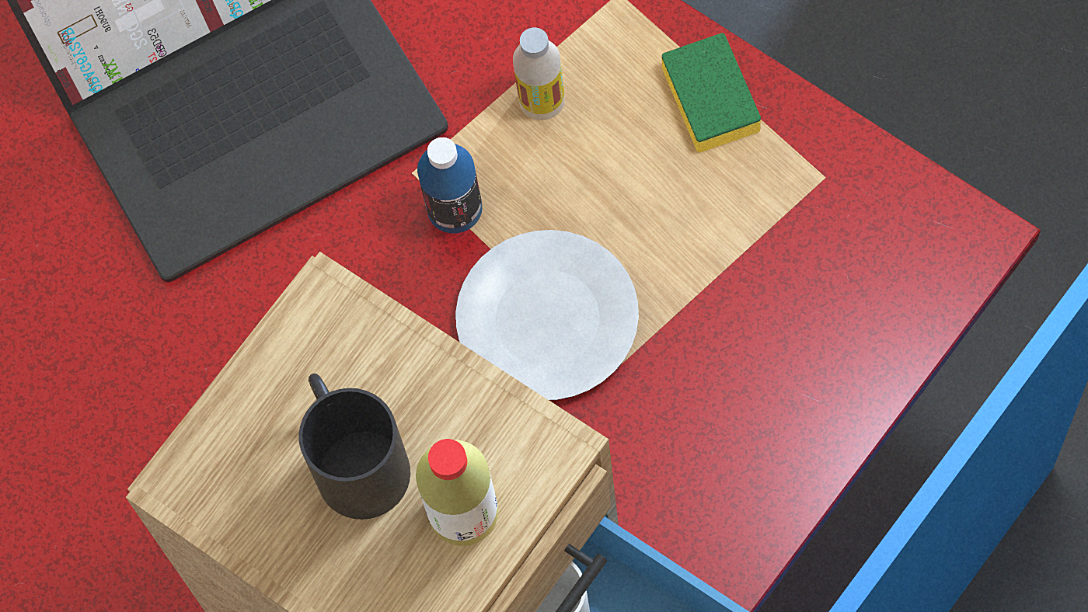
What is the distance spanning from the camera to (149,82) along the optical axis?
9.364 feet

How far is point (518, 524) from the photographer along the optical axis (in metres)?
2.141

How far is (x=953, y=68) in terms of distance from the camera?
3533 mm

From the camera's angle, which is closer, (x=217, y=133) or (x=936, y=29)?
(x=217, y=133)

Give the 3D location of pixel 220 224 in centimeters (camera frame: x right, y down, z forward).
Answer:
(-35.1, -8.8, 278.4)

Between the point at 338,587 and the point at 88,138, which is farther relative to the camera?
the point at 88,138

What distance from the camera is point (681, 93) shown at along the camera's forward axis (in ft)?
9.138

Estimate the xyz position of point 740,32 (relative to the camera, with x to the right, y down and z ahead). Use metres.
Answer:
(0.273, -0.381, 3.574)

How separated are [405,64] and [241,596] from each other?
0.805m

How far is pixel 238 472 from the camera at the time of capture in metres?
2.173

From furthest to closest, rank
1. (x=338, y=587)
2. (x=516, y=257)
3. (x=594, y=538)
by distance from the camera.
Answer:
(x=516, y=257)
(x=594, y=538)
(x=338, y=587)

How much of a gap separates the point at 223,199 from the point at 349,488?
2.601ft

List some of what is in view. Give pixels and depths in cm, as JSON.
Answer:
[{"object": "laptop", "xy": [228, 109], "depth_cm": 283.5}, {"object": "mug", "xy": [353, 450], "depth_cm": 217.0}]

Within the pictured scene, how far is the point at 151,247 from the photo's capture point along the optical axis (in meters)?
2.779

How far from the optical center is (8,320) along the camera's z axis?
9.087 ft

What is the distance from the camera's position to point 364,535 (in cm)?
214.5

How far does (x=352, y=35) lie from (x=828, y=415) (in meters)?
0.685

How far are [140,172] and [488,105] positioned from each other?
389 millimetres
